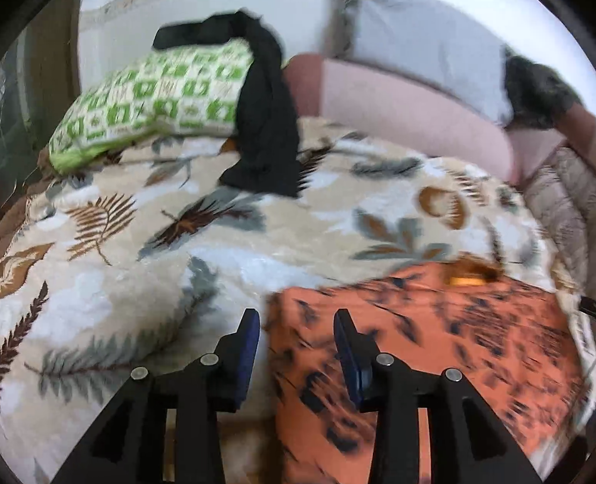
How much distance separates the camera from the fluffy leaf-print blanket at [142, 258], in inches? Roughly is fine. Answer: about 8 in
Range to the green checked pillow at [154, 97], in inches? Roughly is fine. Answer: about 11 in
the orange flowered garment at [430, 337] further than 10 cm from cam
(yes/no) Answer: yes
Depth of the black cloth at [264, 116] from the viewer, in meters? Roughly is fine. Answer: about 0.34 m
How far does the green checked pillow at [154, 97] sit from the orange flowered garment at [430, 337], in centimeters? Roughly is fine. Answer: about 48 cm
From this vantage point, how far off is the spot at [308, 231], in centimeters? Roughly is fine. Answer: about 28 cm
